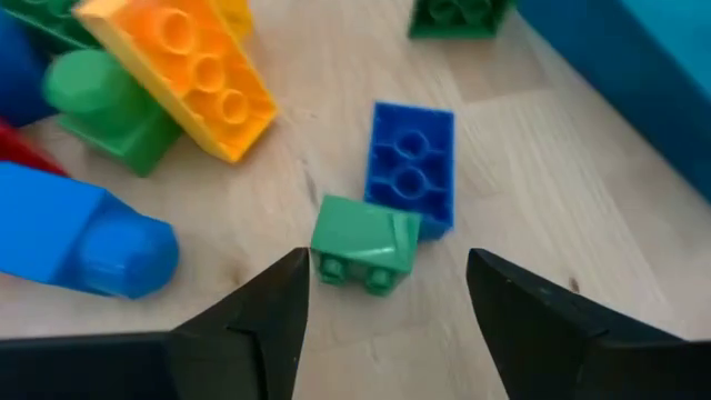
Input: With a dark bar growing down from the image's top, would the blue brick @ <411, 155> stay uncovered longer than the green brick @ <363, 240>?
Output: no
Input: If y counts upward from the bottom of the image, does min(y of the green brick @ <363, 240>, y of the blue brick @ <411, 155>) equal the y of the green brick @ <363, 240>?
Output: yes
